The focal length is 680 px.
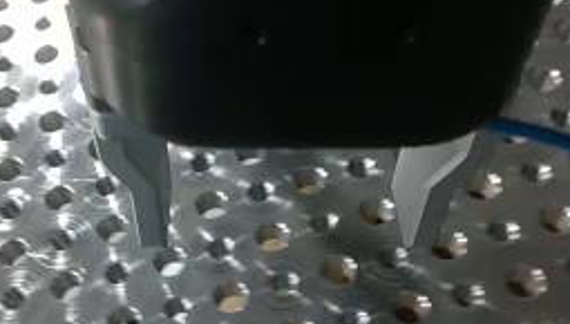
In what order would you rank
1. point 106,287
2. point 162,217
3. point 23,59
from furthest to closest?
point 23,59, point 106,287, point 162,217

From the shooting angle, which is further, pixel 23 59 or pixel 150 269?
pixel 23 59

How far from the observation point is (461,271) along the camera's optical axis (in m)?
0.173

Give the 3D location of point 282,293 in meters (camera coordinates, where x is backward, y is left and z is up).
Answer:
(-0.173, 0.001, -0.034)

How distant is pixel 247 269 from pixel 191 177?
33 millimetres

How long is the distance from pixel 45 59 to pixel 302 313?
0.122 metres

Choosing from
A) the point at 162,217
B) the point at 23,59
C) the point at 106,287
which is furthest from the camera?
the point at 23,59

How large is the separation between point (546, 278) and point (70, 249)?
0.407 feet

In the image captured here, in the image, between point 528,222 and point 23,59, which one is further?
point 23,59

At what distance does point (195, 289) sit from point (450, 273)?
65 mm

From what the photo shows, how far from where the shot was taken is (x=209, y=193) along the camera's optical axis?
19.0cm

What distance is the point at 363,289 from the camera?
17.2 cm

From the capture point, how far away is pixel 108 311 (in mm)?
173

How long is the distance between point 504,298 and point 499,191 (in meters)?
0.030

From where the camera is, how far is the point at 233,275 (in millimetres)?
176

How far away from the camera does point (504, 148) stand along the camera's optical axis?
190 millimetres

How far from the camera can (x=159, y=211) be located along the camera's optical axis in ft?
0.506

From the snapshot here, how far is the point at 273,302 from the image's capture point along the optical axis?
0.564 ft

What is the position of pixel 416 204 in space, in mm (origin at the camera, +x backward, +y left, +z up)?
(-159, -30, -10)

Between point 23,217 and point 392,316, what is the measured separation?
10.6 cm

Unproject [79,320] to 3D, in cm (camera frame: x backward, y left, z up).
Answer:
(-17.2, 5.4, -4.1)

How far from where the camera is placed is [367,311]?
0.555 ft
